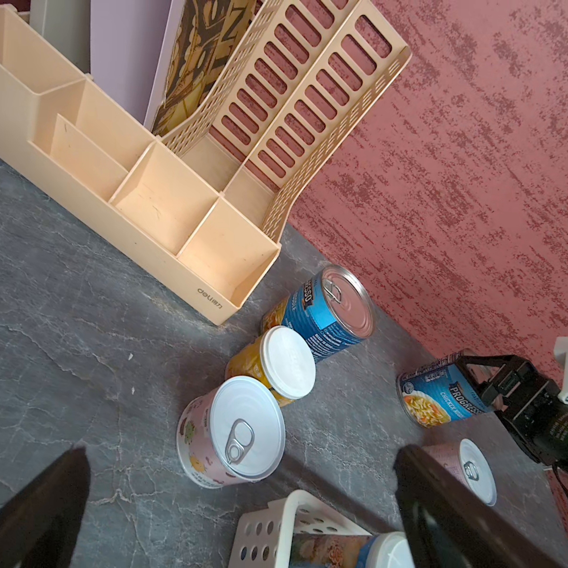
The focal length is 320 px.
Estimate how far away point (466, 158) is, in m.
0.469
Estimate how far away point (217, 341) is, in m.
0.359
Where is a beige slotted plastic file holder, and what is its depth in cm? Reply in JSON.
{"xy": [183, 208], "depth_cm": 35.0}
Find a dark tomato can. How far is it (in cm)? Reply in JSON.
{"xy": [328, 310], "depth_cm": 32.4}
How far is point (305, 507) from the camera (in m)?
0.235
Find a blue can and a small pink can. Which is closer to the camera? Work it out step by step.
Blue can: at (439, 395), depth ≈ 46.7 cm
Small pink can: at (231, 432), depth ≈ 25.0 cm
Comparison: 25.0 < 46.7
Closer: small pink can
